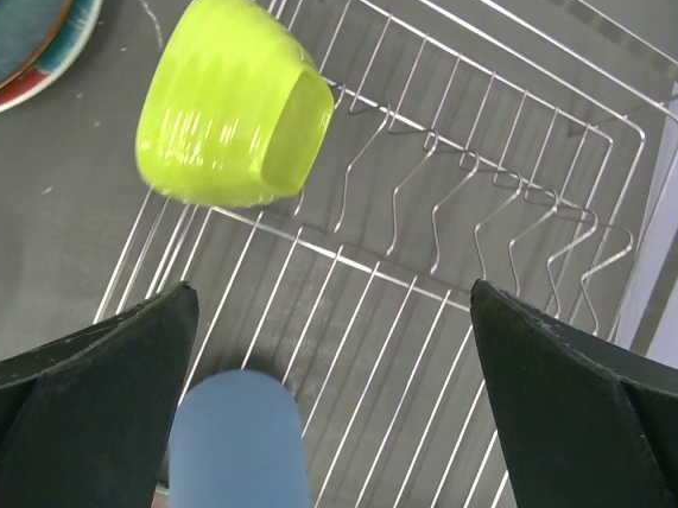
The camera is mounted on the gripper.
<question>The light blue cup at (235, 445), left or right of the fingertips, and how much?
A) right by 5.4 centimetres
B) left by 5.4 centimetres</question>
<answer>B)</answer>
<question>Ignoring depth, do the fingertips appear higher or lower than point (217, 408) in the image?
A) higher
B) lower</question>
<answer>A)</answer>
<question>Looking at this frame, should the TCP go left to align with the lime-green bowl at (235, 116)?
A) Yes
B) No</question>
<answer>A)</answer>
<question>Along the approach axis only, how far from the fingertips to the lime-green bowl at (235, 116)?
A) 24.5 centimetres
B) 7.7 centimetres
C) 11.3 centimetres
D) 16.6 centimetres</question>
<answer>B)</answer>
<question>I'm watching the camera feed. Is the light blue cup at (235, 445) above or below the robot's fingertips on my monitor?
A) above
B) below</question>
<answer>B)</answer>
